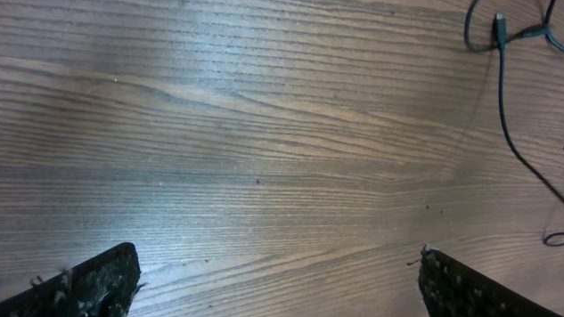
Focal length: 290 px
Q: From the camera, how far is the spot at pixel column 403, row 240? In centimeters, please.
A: 38.4 cm
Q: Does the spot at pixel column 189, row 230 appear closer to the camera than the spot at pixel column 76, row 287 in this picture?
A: nope
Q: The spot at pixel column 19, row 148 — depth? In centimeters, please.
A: 20.1 cm
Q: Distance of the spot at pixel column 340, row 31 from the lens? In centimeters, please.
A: 26.5 cm
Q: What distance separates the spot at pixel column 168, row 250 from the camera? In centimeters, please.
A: 26.5 cm
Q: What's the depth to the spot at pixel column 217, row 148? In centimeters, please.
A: 25.4 cm
